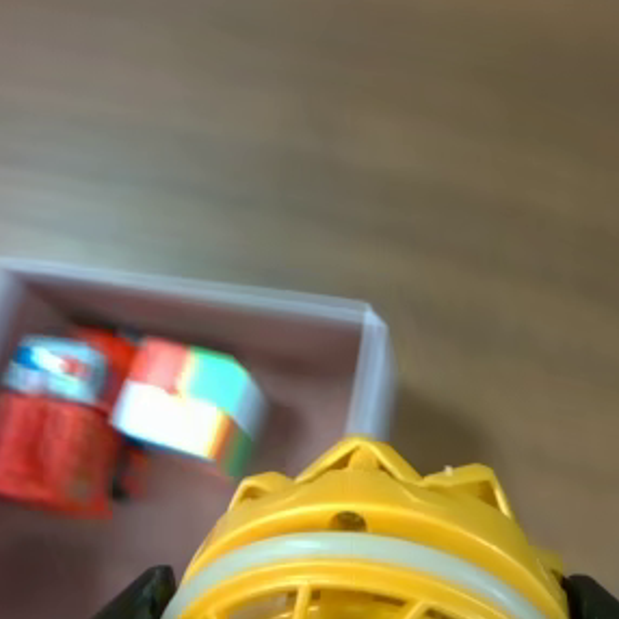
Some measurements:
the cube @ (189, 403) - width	69 mm
